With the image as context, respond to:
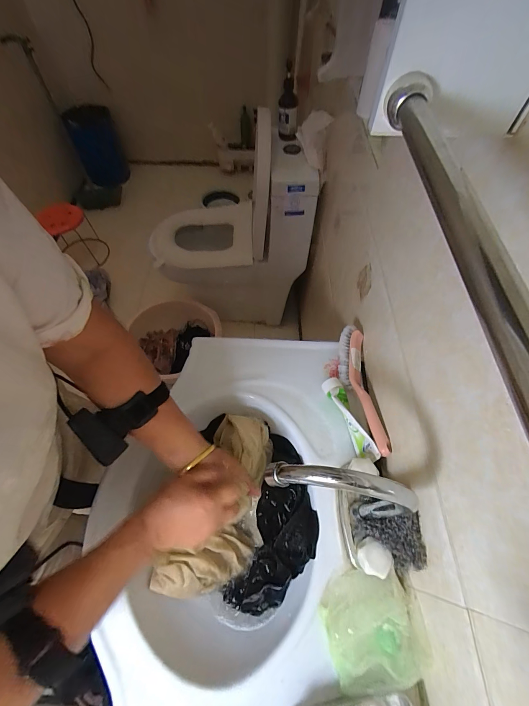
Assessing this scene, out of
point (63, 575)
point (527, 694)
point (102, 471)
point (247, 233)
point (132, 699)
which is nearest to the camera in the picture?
point (527, 694)

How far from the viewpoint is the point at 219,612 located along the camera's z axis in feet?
1.460

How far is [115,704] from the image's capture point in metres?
0.338

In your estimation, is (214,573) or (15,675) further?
(214,573)

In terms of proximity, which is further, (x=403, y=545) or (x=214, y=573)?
(x=214, y=573)

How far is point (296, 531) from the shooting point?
433mm

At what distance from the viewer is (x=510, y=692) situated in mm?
233

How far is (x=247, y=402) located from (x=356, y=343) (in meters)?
0.230

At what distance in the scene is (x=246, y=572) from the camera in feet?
1.513

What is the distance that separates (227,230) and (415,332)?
1.106 metres

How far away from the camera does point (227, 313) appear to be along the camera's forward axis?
1479 millimetres

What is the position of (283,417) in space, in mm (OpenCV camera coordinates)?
(33, 113, 531)

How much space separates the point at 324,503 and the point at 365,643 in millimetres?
160

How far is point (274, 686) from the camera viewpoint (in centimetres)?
35.7

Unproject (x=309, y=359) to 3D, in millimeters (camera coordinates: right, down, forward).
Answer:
(86, 13, 583)

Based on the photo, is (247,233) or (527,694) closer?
(527,694)

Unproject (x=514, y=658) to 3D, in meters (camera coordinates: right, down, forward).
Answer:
(0.190, 0.232, 0.229)

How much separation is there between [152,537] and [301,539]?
8.21 inches

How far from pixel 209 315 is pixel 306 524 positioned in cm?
104.6

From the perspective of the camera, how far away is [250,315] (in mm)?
1479

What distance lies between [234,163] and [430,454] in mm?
2296

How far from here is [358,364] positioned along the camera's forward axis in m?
0.552

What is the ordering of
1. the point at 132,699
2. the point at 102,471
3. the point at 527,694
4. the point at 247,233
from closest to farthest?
the point at 527,694 < the point at 132,699 < the point at 102,471 < the point at 247,233
